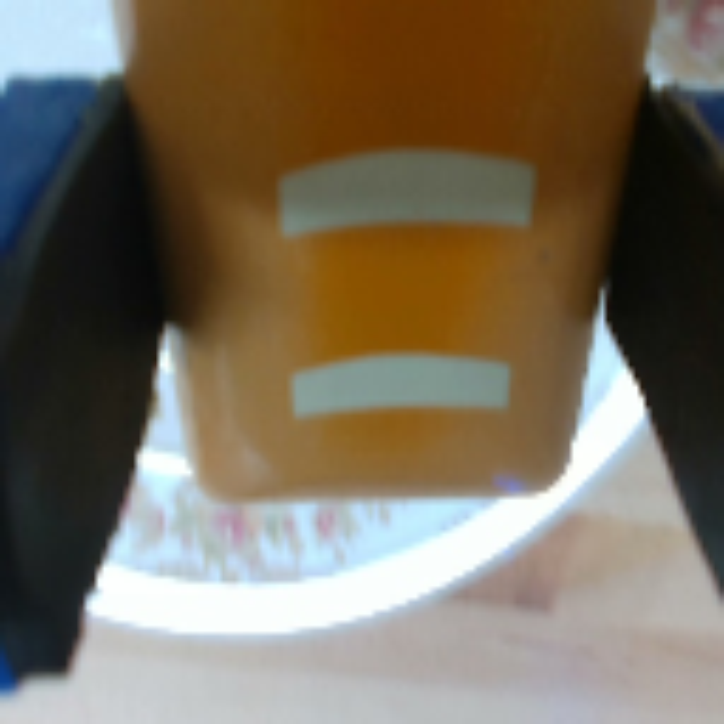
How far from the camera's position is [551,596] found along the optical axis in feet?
0.767

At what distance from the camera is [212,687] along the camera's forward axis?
25.8cm

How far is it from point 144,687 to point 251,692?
3.9 centimetres

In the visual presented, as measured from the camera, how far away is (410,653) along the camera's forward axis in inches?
9.78

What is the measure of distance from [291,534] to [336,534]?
15mm

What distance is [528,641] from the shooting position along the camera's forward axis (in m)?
0.245

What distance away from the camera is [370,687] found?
0.848 ft

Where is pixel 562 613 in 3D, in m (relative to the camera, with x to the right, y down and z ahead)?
(0.068, 0.064, 0.238)

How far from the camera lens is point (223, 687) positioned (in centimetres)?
25.8

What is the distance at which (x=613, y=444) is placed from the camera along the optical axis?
7.92 inches

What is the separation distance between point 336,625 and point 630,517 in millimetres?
96

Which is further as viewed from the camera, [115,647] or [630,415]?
[115,647]

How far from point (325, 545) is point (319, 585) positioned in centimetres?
1.2

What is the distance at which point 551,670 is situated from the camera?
252mm

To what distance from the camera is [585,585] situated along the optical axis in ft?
0.759

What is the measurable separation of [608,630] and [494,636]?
0.039 metres

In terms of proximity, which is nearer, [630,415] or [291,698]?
[630,415]

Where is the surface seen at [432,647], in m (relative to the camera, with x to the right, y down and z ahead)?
(0.025, 0.076, 0.247)

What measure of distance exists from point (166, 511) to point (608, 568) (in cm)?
14.1

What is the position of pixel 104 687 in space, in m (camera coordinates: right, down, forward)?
(-0.095, 0.090, 0.258)
